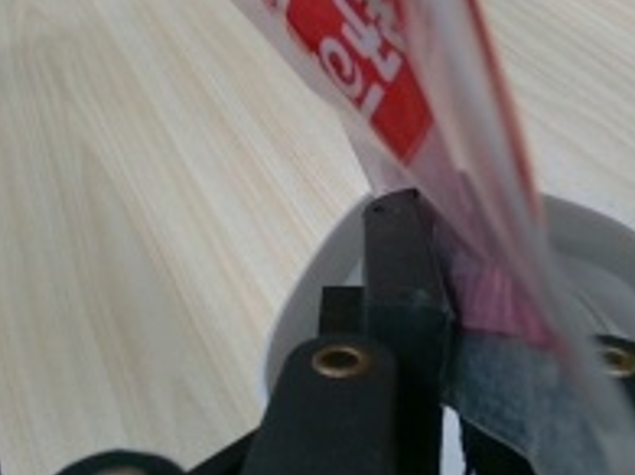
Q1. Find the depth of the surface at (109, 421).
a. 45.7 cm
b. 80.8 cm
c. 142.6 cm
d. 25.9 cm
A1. d. 25.9 cm

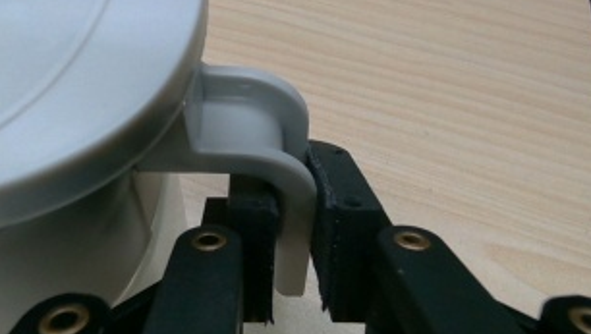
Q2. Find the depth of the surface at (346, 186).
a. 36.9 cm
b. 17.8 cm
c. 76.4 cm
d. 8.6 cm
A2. d. 8.6 cm

